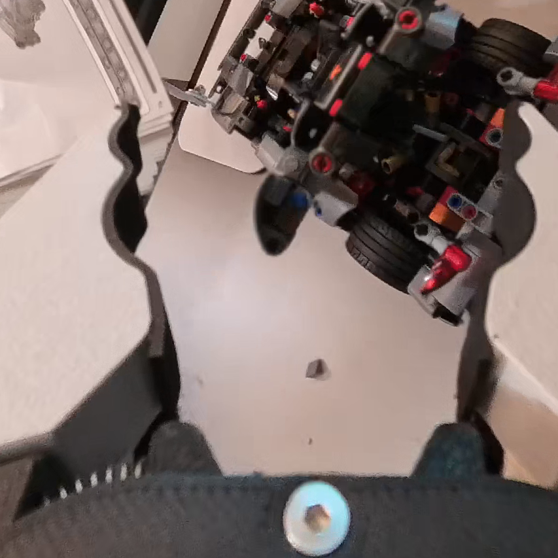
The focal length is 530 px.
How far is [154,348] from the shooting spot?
0.248ft

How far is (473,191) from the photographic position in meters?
0.189

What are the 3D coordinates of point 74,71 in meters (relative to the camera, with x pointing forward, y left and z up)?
(0.261, 0.105, 0.108)

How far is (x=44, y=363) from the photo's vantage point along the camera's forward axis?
0.074 m

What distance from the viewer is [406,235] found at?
20.3 cm

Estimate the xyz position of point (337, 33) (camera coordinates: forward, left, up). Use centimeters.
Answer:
(27.3, -3.3, 13.9)

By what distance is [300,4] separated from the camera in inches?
11.69

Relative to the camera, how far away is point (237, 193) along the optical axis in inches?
15.85

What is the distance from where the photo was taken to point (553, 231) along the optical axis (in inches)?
3.35

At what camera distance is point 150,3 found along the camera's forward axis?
1.273m

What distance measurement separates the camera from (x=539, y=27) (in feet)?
0.751
